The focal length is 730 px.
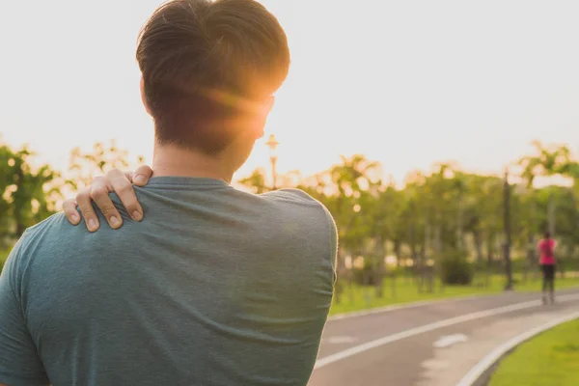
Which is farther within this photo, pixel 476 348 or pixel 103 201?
pixel 476 348

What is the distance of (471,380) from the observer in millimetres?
9656

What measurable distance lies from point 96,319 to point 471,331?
15.1 m

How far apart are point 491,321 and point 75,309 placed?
1729 centimetres

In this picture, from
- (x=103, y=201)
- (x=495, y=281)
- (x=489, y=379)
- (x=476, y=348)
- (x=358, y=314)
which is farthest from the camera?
(x=495, y=281)

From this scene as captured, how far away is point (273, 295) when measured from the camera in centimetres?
139

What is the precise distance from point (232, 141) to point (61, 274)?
1.38ft

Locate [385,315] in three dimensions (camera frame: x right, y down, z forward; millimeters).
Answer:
(2599, 3304, 19672)

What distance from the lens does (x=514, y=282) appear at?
137 ft

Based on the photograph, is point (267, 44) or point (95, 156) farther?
point (95, 156)

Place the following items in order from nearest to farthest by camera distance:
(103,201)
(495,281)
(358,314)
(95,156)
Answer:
(103,201) → (358,314) → (95,156) → (495,281)

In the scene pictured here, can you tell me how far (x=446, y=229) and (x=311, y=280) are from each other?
7034cm

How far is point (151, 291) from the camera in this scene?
4.23ft

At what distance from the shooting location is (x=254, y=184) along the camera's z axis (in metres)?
31.4

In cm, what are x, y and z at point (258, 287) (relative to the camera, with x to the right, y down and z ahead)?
(-6, 18, 137)

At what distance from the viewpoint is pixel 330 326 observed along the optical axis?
17078 millimetres

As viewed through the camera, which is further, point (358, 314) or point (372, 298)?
point (372, 298)

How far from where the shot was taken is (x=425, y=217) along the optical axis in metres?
44.3

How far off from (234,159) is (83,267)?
1.27ft

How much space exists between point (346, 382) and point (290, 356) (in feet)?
29.0

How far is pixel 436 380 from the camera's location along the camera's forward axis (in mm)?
9938

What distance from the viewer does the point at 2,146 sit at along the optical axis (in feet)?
101

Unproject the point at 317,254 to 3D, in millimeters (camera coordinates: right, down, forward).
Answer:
(57, 122, 1448)
